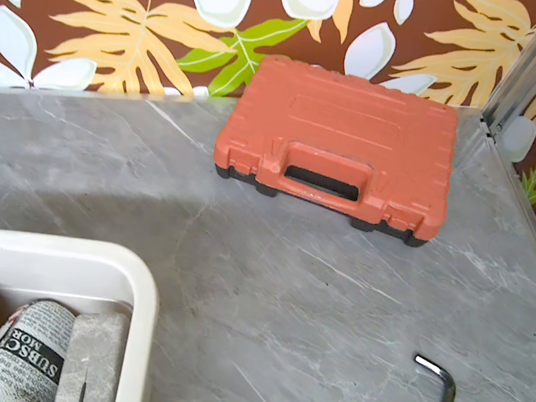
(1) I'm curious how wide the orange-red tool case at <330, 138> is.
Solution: 26.1 cm
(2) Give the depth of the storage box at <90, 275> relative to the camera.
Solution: 26.9 cm
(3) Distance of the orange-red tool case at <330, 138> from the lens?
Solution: 46.1 cm
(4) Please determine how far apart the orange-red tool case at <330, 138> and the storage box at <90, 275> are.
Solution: 32.0 cm
